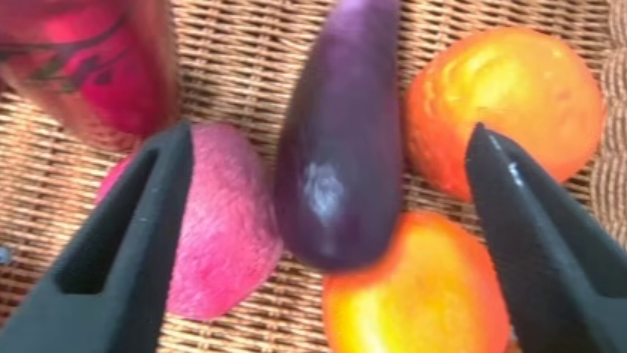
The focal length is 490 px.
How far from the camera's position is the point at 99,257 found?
0.300 feet

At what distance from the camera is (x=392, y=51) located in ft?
0.68

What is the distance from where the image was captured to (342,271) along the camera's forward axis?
0.17 m

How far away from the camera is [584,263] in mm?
94

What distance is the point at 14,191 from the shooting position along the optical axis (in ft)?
0.69

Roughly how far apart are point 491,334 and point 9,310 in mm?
197

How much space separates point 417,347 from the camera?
175 mm

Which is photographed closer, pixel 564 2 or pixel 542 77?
pixel 542 77

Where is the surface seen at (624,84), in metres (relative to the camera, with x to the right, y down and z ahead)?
(0.156, -0.046, 0.249)

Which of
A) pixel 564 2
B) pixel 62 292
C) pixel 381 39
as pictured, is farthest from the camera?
pixel 564 2

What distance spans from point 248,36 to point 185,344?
14.9 centimetres

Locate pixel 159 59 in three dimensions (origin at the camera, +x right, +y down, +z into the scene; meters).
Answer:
(-0.049, -0.037, 0.151)

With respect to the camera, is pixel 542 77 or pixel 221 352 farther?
pixel 221 352

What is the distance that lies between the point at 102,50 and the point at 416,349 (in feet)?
0.46

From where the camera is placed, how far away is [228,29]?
0.781ft

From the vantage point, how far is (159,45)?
14.6 cm

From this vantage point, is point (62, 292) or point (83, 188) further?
point (83, 188)

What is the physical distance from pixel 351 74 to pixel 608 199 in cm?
15.0

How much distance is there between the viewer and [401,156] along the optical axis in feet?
0.62

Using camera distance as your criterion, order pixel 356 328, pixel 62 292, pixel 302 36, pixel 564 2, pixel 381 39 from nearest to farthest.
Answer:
pixel 62 292 → pixel 356 328 → pixel 381 39 → pixel 302 36 → pixel 564 2

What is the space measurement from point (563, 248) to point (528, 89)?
0.355 feet

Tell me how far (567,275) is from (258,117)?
170mm

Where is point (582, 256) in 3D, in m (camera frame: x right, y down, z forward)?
(0.051, 0.015, 0.094)
